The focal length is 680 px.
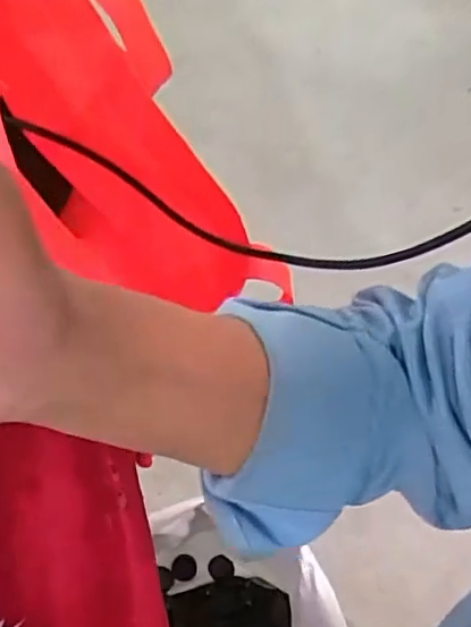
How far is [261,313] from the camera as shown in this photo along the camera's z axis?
31.3cm

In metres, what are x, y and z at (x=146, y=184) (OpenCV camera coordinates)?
(-0.062, -0.085, 0.485)

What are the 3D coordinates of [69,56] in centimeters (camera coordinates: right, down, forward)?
(-10.9, -16.1, 46.8)

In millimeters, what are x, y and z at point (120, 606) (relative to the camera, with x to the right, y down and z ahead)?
(-70, 179, 390)

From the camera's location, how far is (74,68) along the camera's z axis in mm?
469

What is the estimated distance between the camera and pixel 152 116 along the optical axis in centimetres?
47.0

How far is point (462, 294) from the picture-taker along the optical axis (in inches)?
12.63

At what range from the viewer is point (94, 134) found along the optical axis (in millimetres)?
473

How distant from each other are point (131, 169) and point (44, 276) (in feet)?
1.072

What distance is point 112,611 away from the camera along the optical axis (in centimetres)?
38.7

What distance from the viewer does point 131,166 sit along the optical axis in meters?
0.481

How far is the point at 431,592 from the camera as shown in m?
1.047

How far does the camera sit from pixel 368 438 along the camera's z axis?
12.74 inches
